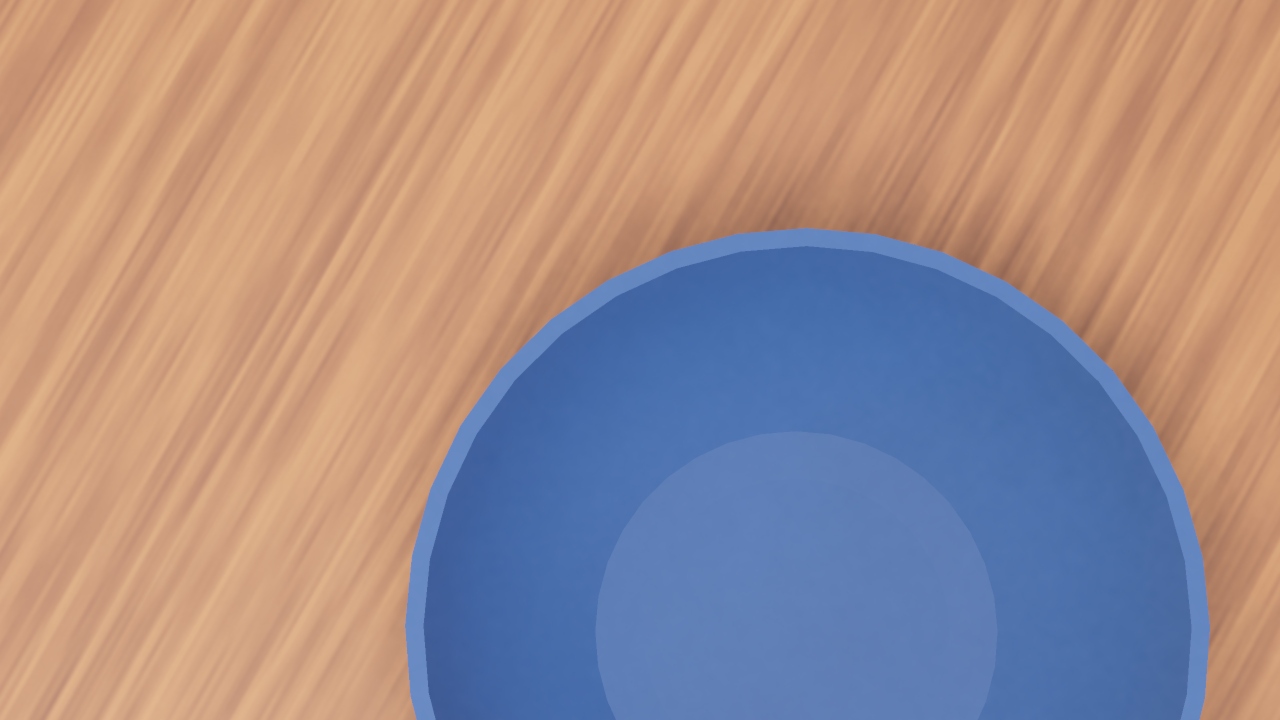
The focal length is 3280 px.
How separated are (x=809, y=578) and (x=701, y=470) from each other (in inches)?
1.05

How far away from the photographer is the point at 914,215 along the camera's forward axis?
583 mm

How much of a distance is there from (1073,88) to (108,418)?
0.18 meters

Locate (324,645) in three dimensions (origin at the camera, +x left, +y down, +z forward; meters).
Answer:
(0.055, 0.050, 0.574)

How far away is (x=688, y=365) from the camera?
22.16 inches

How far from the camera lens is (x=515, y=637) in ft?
1.83

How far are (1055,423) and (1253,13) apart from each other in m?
0.09

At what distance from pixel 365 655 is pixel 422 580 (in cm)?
4.4

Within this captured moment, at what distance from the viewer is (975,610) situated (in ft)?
1.87

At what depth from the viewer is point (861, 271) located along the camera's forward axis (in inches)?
21.54

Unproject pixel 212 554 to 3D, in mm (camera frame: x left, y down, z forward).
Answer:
(75, 34, 576)

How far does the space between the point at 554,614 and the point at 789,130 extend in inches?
3.78

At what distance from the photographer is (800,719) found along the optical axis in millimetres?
569

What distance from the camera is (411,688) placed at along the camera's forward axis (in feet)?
1.75

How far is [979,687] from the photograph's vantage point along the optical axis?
0.57 meters

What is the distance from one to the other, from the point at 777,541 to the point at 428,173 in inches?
3.54

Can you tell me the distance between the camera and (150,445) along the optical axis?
578 millimetres

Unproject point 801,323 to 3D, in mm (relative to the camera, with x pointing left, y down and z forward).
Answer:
(-28, -6, 560)
